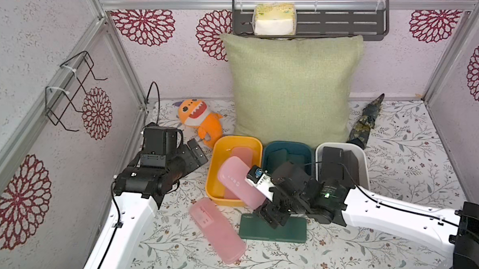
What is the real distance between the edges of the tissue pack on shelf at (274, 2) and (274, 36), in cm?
10.8
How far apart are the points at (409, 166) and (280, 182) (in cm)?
63.3
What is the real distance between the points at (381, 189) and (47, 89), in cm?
98.8
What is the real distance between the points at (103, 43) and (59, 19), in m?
0.231
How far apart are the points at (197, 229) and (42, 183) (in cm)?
40.9
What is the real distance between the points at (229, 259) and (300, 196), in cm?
37.4
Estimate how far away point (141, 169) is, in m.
0.539
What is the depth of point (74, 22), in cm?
86.0
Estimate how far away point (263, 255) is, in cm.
84.9
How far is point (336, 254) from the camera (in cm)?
85.4
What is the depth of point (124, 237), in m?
0.454
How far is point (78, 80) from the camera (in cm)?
81.8
